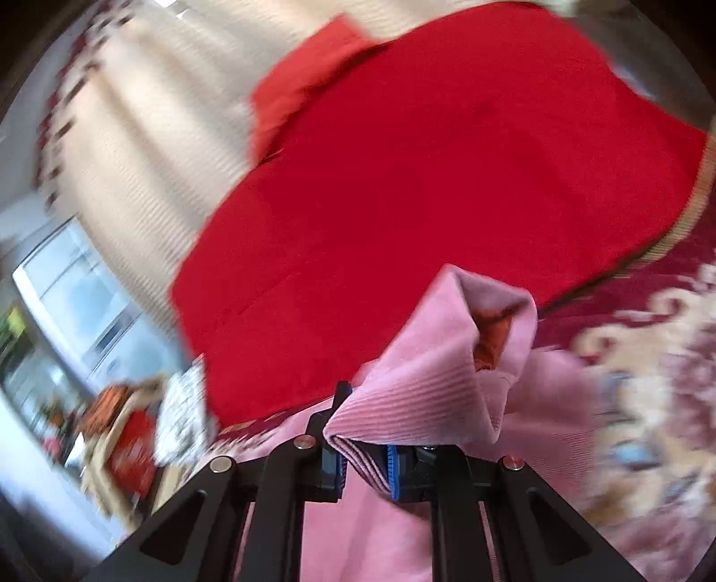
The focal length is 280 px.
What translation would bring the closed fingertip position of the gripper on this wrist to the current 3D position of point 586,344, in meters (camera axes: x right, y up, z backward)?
(0.197, 0.011, -0.055)

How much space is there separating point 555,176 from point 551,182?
11mm

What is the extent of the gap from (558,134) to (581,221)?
0.401 feet

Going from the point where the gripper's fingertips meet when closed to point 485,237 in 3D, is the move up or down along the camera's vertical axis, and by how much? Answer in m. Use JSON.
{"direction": "up", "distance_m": 0.135}

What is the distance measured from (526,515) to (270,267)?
550mm

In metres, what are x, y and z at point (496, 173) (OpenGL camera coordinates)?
(0.170, 0.181, -0.285)

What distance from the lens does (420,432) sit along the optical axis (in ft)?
0.235

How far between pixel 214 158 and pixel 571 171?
942mm

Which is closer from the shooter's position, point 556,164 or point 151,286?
point 556,164

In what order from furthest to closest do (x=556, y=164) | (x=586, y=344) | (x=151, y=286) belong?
(x=151, y=286)
(x=556, y=164)
(x=586, y=344)

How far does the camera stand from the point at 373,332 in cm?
41.8

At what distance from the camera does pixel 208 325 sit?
69.0cm

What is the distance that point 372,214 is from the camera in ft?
1.297

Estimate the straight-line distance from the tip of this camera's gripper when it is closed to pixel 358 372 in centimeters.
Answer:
30.7

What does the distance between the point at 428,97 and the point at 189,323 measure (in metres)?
0.872

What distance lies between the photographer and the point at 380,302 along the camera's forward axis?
407 mm

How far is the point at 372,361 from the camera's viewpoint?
0.418 m

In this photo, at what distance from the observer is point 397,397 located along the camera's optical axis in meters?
0.074

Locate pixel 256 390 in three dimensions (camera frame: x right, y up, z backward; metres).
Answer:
(-0.244, -0.170, -0.580)

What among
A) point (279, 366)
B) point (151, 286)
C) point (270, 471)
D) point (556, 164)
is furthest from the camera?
point (151, 286)

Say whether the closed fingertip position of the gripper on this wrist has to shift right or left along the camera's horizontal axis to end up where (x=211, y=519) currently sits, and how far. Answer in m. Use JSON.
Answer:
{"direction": "left", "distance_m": 0.037}

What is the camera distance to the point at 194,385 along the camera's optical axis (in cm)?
72.8

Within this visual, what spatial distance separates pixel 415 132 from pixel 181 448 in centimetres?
94.3

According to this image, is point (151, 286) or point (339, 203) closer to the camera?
point (339, 203)

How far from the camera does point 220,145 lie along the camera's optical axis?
672 mm

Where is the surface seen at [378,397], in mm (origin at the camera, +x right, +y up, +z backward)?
(4, -23, -76)

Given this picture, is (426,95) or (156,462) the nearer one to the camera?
(426,95)
